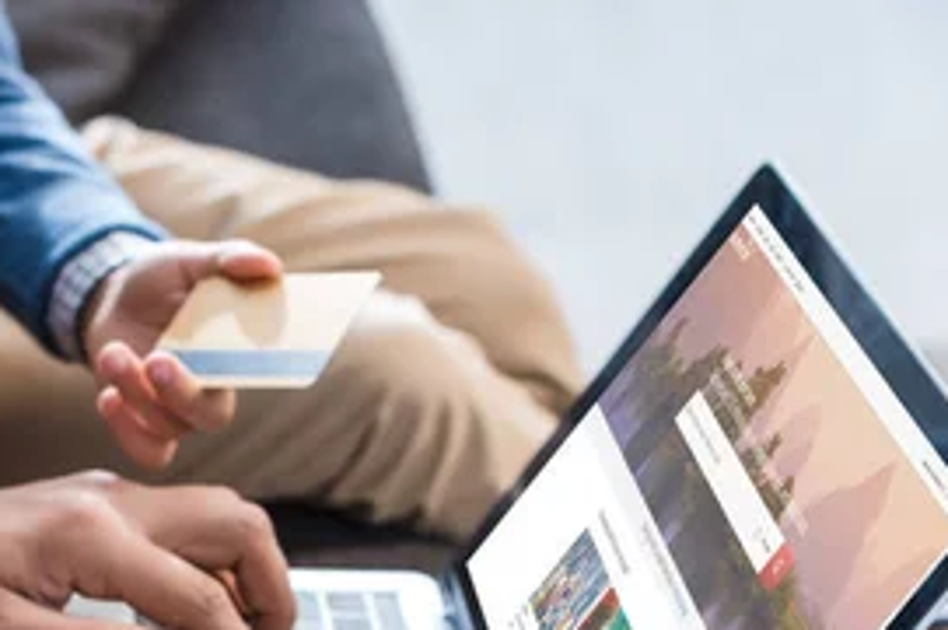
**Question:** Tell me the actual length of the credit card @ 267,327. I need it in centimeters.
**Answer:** 8.6 cm, roughly.

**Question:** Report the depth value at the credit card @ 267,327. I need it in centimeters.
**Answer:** Around 115.0 cm.

